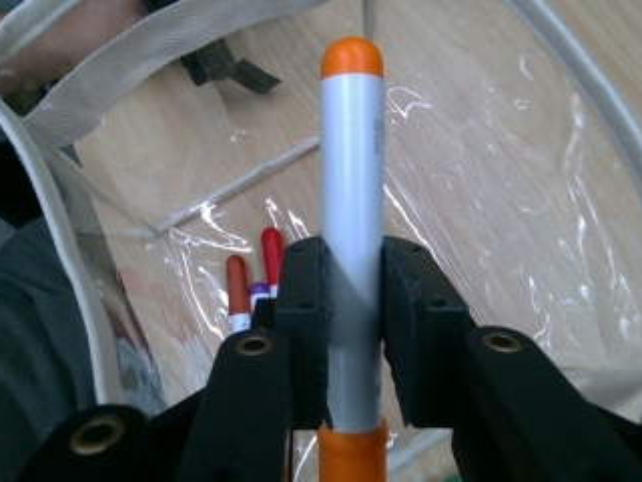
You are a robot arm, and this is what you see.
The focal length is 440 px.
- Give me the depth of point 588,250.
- That's 334 millimetres.
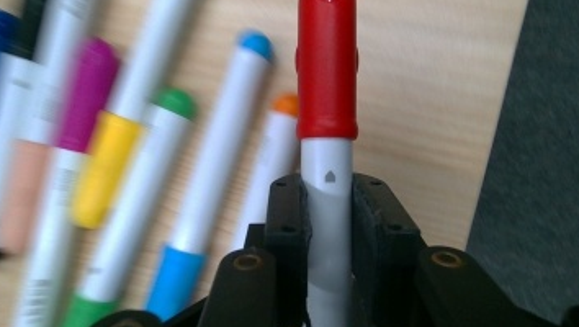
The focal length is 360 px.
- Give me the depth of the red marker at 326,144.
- That's 93 millimetres.
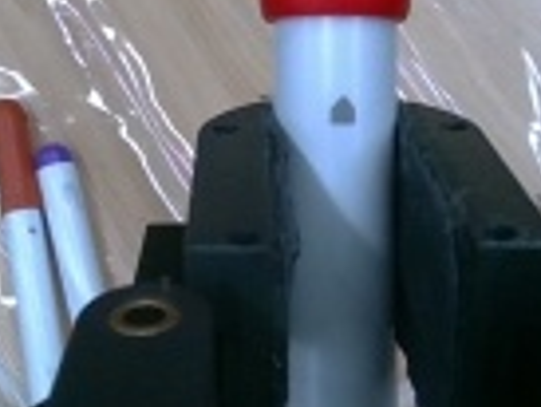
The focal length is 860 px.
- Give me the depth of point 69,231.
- That's 325 millimetres.
